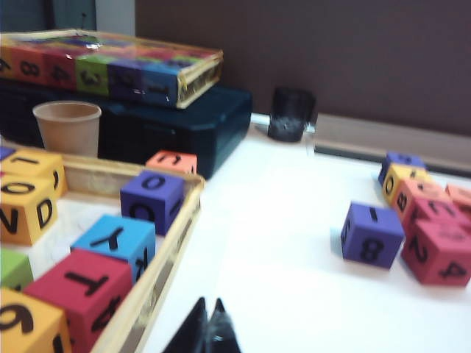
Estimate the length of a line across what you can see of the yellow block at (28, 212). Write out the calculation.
Real span ≈ 7.1 cm
Endpoints: (28, 176), (28, 244)
Span in pixels = 244 − 176 = 68 px
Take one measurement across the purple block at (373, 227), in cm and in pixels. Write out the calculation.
Real span ≈ 6.4 cm
Endpoints: (366, 262), (378, 207)
Span in pixels = √((378 − 366)² + (262 − 207)²) = 56 px
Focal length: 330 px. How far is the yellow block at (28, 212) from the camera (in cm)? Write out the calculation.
Distance from the camera = focal length × real span ÷ span in pixels = 330 × 7.1 ÷ 68 = 34.5 cm
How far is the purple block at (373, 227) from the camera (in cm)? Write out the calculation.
Distance from the camera = focal length × real span ÷ span in pixels = 330 × 6.4 ÷ 56 = 37.7 cm
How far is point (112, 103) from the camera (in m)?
0.48
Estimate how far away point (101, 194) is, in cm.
42.4
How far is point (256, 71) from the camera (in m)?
0.71
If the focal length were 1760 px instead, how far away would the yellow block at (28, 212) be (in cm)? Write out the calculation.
Distance from the camera = focal length × real span ÷ span in pixels = 1760 × 7.1 ÷ 68 = 183.8 cm
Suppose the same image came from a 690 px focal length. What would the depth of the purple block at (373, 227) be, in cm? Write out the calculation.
Distance from the camera = focal length × real span ÷ span in pixels = 690 × 6.4 ÷ 56 = 78.9 cm
